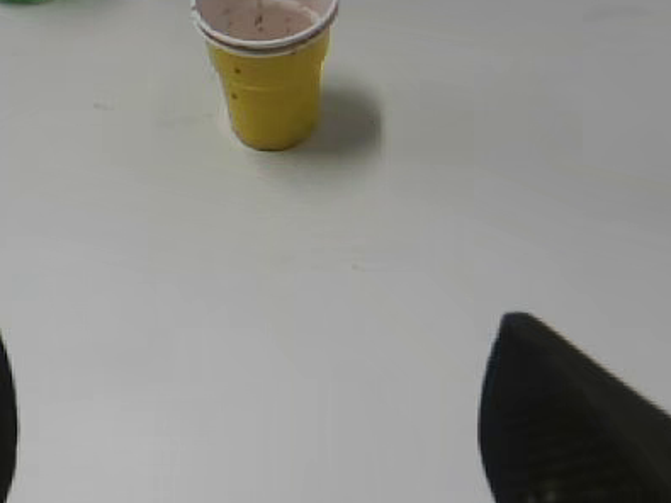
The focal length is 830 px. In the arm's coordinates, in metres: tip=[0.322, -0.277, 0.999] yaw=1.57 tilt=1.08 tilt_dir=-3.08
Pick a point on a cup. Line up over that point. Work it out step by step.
Cup: pixel (267, 51)
Spot straight below the gripper: below the picture
Offset right in the picture ≈ -0.004 m
Offset up in the picture ≈ 0.232 m
Picture right, in the arm's axes = (cos(yaw), sin(yaw)) = (cos(1.57), sin(1.57)) = (0.001, 1.000)
Picture up, in the arm's axes = (-sin(yaw), cos(yaw)) = (-1.000, 0.001)
Move = offset right * picture right + offset up * picture up = -0.004 * (0.001, 1.000) + 0.232 * (-1.000, 0.001) = (-0.232, -0.004) m
Target = tip + move = (0.322, -0.277) + (-0.232, -0.004) = (0.090, -0.281) m
Distance to move = sqrt((-0.232)^2 + (-0.004)^2) = 0.232 m
Lined up before moving (within 0.02 m)? 0.232 >= 0.02, so no
